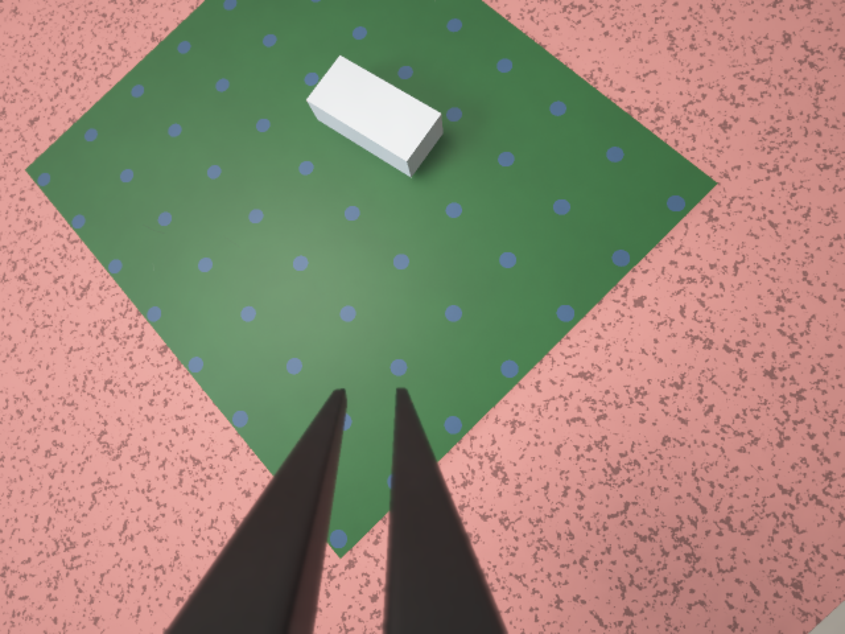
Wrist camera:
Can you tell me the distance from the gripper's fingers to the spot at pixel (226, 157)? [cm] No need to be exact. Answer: 25 cm.
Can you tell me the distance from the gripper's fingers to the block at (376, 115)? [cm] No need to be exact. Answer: 21 cm.
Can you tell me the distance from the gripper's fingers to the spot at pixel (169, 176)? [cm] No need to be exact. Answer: 27 cm.
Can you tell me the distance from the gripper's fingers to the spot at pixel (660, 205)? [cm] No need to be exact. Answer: 23 cm.
